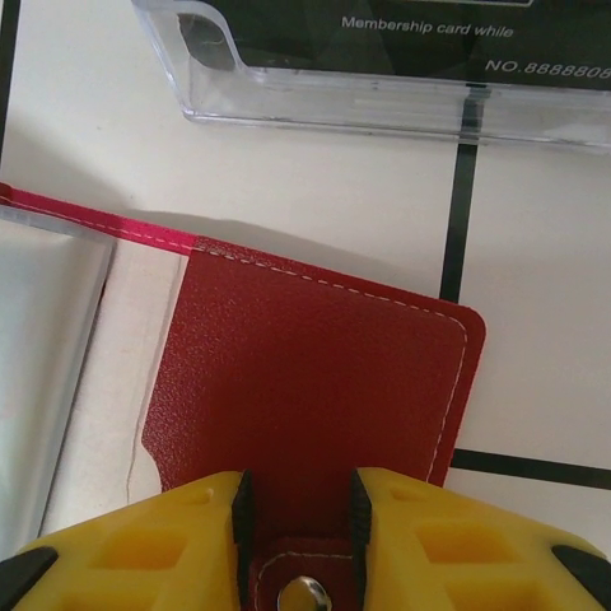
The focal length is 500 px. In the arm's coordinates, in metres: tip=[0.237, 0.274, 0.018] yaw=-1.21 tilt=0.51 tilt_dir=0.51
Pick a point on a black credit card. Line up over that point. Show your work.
Black credit card: pixel (597, 45)
Spot straight below the gripper: (301, 493)
Offset right in the picture ≈ 0.052 m
Offset up in the picture ≈ 0.078 m
Picture right, in the arm's axes = (cos(yaw), sin(yaw)) = (cos(-1.21), sin(-1.21)) = (0.353, -0.936)
Picture up, in the arm's axes = (-sin(yaw), cos(yaw)) = (0.936, 0.353)
Move = offset right × picture right + offset up × picture up = 0.052 × (0.353, -0.936) + 0.078 × (0.936, 0.353) = (0.091, -0.021) m
Target = tip + move = (0.237, 0.274) + (0.091, -0.021) = (0.328, 0.253) m
Length of the move = √(0.091² + (-0.021)²) = 0.093 m
Lined up already (within 0.02 m)? 0.093 ≥ 0.02, so no
